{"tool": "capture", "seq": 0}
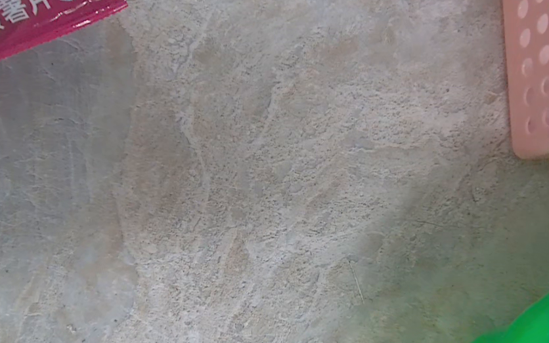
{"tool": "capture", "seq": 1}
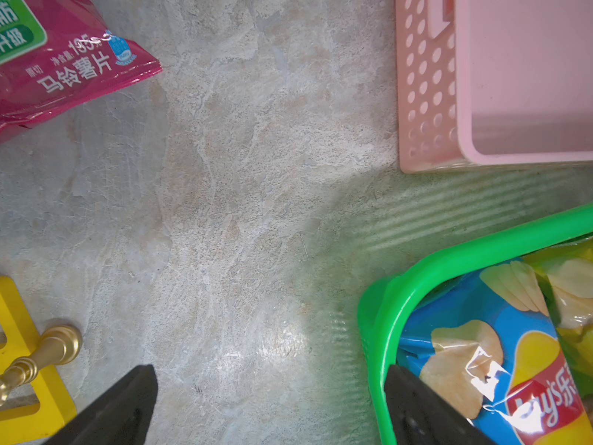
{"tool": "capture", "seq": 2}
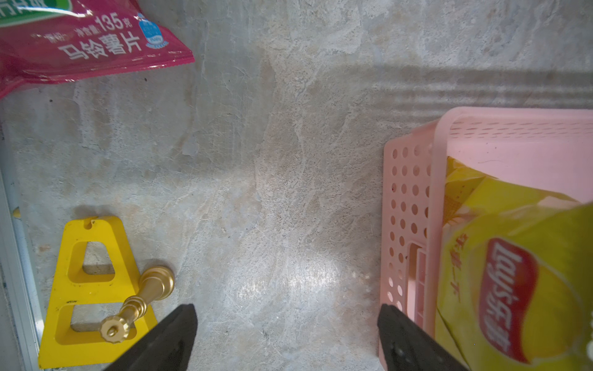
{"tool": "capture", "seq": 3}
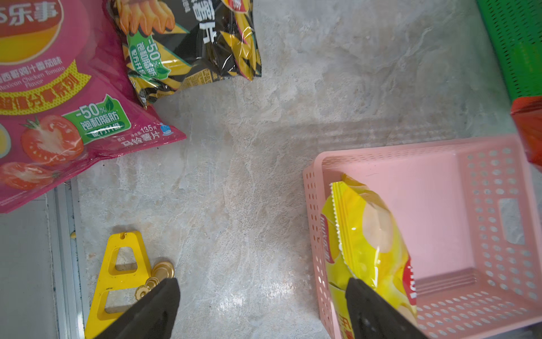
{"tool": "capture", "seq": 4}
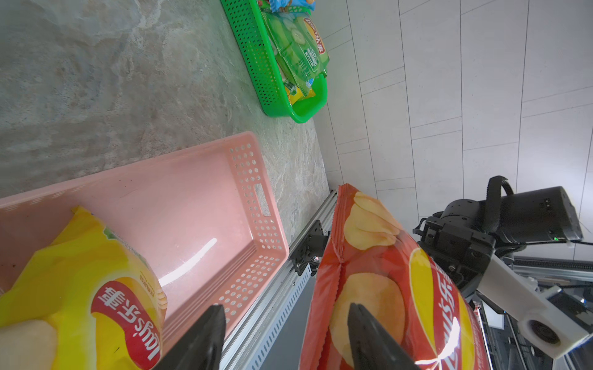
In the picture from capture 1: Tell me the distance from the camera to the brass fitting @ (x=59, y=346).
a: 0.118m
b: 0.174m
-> b: 0.174m
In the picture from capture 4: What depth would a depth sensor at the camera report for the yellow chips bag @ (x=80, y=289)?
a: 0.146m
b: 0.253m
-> a: 0.146m
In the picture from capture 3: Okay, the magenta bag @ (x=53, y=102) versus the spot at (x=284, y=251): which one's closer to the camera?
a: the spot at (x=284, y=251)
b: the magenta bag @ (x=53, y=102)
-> b: the magenta bag @ (x=53, y=102)
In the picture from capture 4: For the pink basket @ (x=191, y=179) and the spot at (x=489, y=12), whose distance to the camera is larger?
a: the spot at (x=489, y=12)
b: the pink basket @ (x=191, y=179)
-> a: the spot at (x=489, y=12)
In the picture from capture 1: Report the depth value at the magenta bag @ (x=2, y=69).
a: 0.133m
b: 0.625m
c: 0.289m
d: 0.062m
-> a: 0.133m
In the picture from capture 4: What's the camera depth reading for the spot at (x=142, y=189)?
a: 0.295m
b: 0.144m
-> a: 0.295m
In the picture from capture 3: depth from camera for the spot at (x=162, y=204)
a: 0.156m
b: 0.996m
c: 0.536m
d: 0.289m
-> d: 0.289m
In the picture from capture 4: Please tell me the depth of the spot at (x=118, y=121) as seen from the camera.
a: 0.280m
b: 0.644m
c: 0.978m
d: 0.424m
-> a: 0.280m
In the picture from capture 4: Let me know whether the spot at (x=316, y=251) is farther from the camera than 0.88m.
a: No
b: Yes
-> a: No
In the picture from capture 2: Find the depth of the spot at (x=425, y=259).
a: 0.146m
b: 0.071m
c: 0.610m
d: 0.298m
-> a: 0.146m
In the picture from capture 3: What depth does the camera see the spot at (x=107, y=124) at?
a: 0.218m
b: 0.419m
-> a: 0.218m
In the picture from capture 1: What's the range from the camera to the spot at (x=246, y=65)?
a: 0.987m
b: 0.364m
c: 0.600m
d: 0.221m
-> d: 0.221m
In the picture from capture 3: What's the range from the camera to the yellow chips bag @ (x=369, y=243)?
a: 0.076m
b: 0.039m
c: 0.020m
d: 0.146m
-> d: 0.146m
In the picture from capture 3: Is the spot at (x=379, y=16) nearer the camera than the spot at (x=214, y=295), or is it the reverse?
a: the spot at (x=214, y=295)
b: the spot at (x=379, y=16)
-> a: the spot at (x=214, y=295)
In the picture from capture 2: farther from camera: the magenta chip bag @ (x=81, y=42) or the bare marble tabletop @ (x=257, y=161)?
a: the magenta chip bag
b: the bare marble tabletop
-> b: the bare marble tabletop
